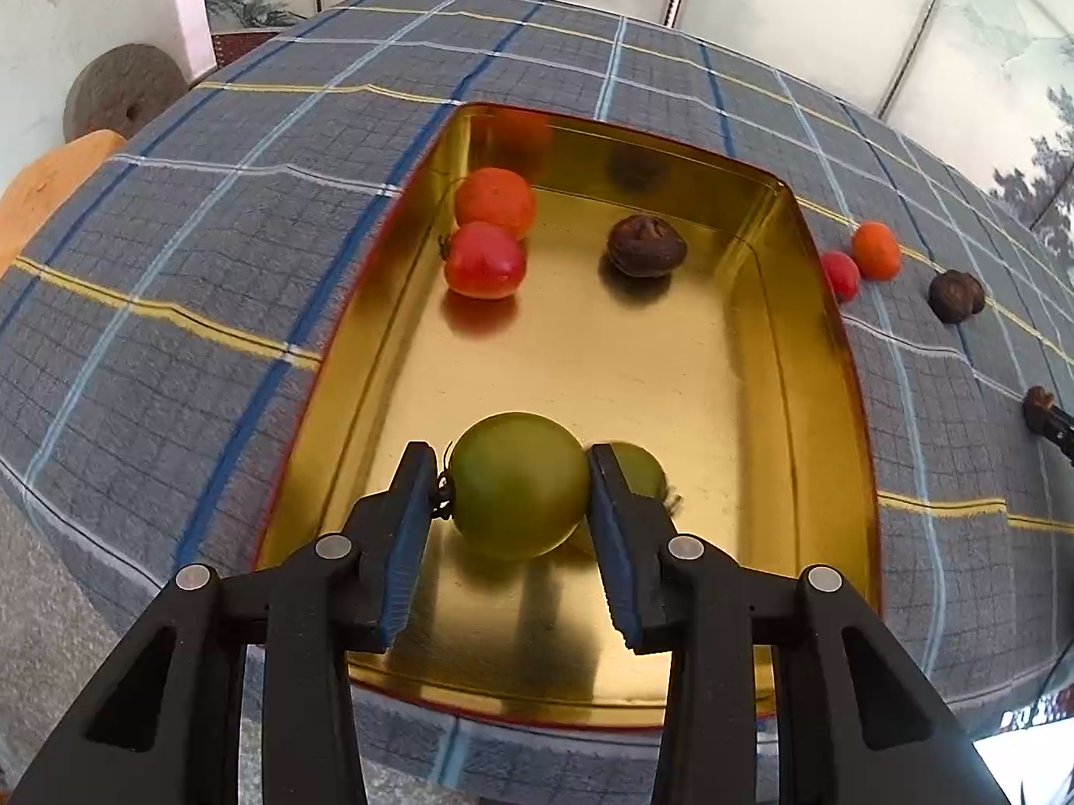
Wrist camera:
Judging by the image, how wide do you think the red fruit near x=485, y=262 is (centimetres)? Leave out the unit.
3.3

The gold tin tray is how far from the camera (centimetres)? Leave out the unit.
19.6

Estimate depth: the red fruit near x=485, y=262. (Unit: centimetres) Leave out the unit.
18.5

